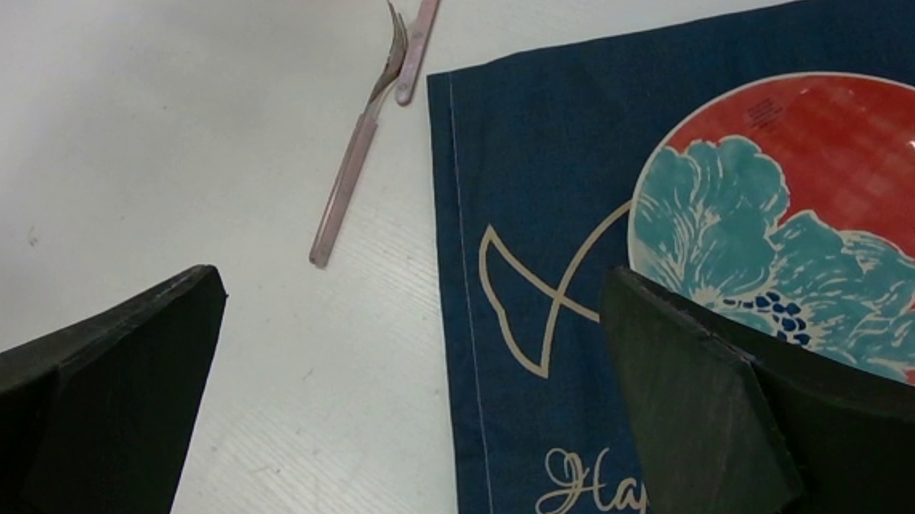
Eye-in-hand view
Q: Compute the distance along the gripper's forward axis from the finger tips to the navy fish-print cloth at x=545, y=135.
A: about 22.7 cm
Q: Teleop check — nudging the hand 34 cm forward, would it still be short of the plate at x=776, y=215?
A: no
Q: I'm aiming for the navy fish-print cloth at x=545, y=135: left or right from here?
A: right
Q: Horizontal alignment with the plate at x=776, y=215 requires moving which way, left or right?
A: right
